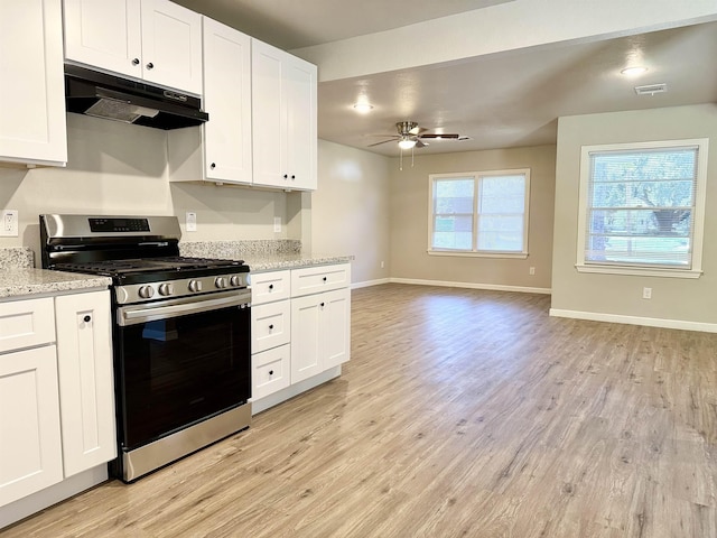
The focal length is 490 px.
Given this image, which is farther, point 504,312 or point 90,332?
point 504,312

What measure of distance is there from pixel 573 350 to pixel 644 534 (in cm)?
284

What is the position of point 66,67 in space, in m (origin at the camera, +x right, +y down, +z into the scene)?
(-1.26, -0.87, 2.10)

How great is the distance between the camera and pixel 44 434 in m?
1.83

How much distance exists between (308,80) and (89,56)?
161cm

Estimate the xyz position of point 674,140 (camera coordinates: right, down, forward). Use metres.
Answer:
(3.49, -1.41, 5.36)

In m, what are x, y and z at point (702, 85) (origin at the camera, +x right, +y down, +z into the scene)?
(3.19, -1.70, 4.50)

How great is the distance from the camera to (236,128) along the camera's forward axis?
2.92 metres

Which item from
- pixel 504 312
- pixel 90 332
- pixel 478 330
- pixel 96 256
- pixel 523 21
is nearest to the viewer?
pixel 90 332

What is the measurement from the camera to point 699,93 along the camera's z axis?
479cm

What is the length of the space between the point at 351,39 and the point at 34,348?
2893 millimetres

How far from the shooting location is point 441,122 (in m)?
6.21

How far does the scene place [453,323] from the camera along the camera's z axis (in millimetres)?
5641

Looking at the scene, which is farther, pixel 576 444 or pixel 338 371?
pixel 338 371

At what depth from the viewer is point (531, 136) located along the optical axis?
7.09 metres

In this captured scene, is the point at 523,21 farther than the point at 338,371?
No

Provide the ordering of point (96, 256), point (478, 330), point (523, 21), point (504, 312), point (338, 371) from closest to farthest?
1. point (96, 256)
2. point (523, 21)
3. point (338, 371)
4. point (478, 330)
5. point (504, 312)

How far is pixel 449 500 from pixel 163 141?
2.47m

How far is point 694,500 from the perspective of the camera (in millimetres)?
2045

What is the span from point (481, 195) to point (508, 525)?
7.19m

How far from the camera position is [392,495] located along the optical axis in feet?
6.74

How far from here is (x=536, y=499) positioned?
2.04 meters

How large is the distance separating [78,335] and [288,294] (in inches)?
49.4
